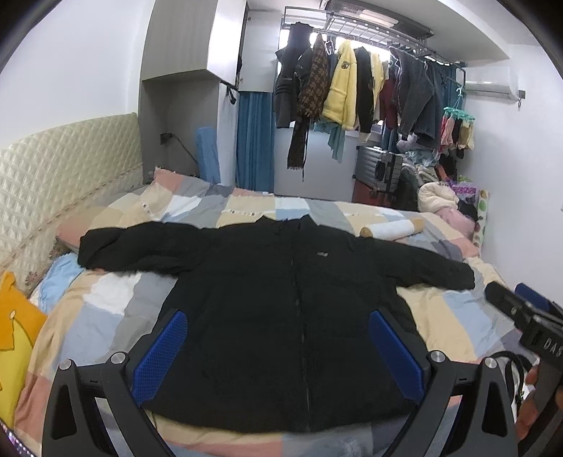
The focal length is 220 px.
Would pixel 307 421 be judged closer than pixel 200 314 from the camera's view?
Yes

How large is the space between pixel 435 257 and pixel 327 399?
62.1 cm

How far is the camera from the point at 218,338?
1.161 ft

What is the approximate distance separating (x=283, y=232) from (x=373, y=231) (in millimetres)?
337

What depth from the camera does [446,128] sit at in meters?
1.42

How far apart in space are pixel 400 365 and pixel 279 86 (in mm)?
1972

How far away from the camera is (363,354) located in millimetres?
339

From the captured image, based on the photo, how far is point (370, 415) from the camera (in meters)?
0.23

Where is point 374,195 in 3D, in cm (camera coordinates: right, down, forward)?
(93.0, -34.5, 206.7)

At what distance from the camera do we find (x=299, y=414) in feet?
0.80

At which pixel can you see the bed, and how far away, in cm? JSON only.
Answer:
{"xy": [103, 311], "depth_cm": 38.7}

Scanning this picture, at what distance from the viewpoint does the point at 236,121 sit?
2.03 m

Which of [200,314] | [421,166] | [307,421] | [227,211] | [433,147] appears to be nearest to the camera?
[307,421]

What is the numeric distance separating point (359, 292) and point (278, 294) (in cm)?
20.3

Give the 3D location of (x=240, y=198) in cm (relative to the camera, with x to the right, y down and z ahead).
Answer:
(-20.9, -15.5, 111.1)

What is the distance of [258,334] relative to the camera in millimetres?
372

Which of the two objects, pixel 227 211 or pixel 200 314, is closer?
pixel 200 314

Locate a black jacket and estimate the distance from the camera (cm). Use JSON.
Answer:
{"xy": [282, 318], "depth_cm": 41.4}

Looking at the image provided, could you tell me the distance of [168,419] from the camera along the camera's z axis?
215 millimetres
